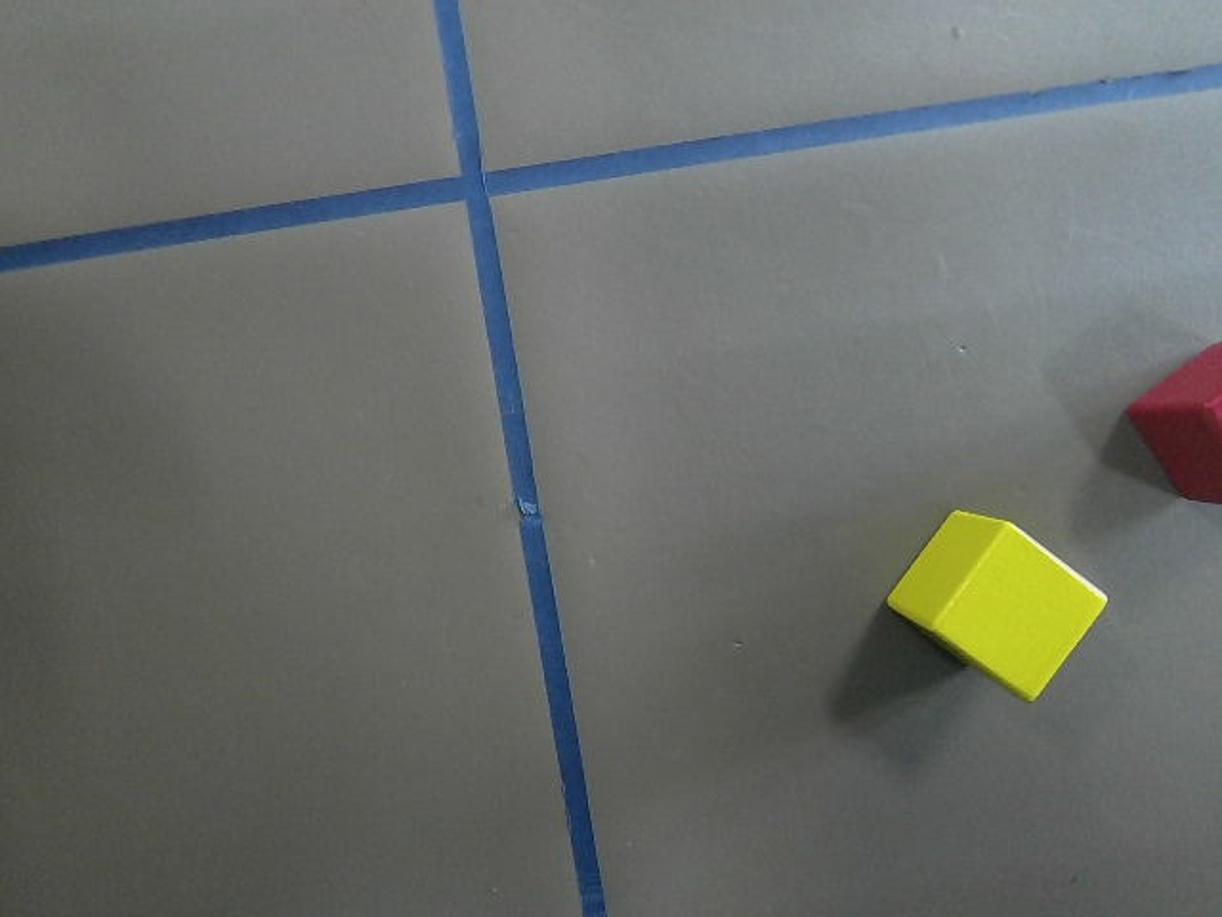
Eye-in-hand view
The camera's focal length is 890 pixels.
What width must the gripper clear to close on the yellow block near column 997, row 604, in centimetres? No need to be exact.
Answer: 7cm.
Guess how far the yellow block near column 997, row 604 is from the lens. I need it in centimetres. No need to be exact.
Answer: 33cm.
